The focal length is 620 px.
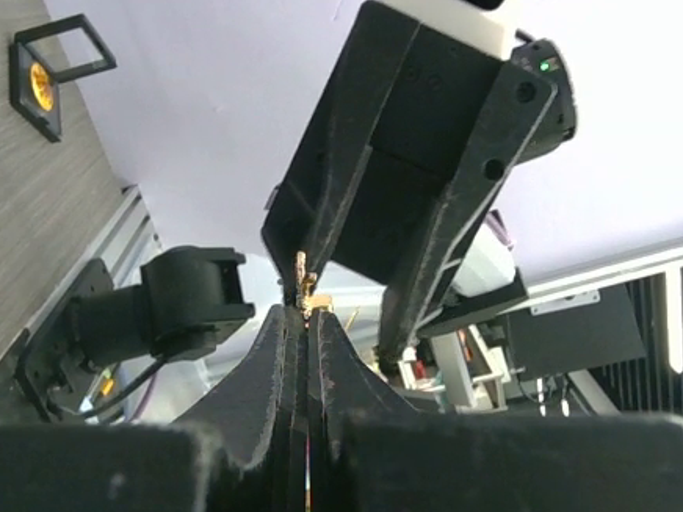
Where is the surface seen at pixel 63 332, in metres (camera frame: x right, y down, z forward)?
(-0.228, 0.063, 0.495)

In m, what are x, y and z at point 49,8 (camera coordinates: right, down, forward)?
(-0.323, -0.273, 0.656)

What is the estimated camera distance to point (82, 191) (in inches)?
24.57

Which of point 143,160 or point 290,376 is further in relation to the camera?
point 143,160

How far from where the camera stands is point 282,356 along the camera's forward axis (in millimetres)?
109

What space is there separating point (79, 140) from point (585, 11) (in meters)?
0.59

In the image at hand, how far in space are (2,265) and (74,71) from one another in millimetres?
249

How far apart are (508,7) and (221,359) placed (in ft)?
2.42

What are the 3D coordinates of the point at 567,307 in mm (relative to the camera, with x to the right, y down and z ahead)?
(377, 86, 1041)

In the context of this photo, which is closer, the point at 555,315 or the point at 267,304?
the point at 267,304

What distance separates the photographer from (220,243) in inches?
32.17

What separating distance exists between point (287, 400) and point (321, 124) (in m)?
0.16

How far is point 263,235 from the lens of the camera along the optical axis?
237 mm

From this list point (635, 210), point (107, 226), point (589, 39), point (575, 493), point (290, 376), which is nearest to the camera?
point (575, 493)

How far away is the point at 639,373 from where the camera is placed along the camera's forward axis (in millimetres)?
4321

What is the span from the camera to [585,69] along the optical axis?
74.7 cm

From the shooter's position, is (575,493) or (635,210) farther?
(635,210)

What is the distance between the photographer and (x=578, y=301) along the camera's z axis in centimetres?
104.1

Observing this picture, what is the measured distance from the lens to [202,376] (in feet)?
2.83

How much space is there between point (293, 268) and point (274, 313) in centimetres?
7.6

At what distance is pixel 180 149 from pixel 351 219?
1.839 feet

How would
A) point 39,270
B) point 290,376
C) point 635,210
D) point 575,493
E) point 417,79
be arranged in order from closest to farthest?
point 575,493, point 290,376, point 417,79, point 39,270, point 635,210

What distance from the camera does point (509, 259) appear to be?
56.3 centimetres
